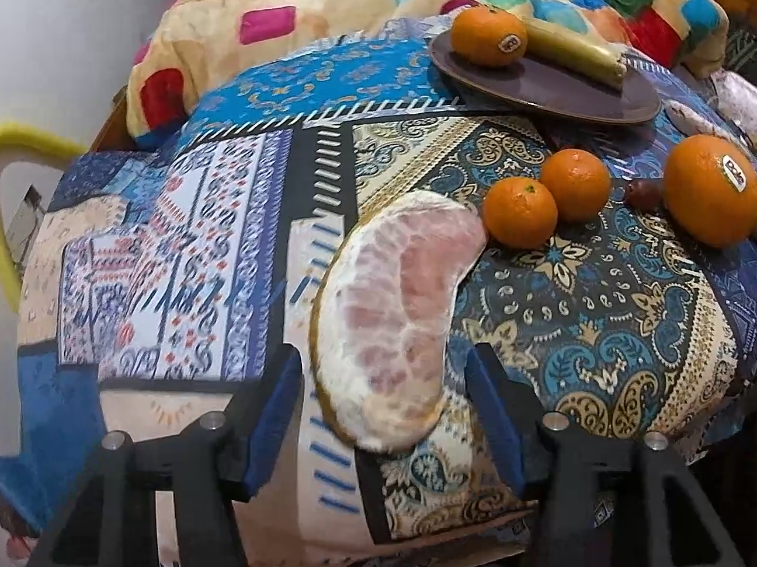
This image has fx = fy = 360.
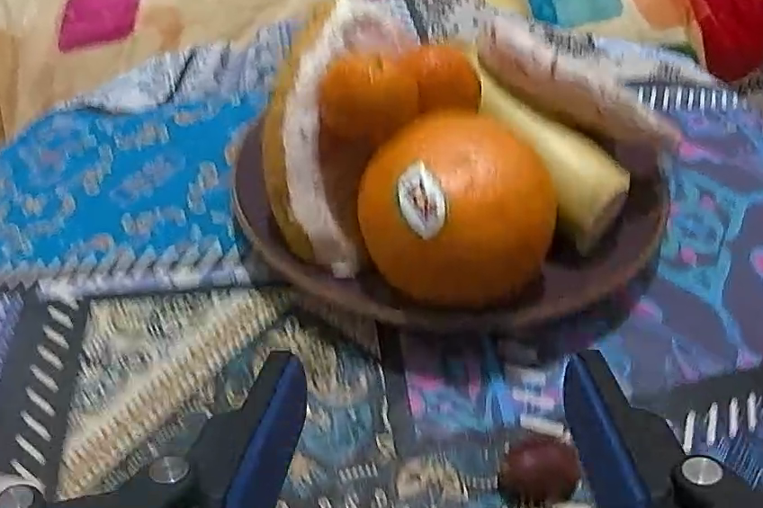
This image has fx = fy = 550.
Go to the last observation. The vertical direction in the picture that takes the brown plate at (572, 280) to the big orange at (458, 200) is up.
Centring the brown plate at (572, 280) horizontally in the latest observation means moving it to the left.
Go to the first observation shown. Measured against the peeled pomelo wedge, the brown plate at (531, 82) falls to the right in the image.
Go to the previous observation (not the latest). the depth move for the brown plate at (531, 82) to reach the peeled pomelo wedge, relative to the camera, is closer
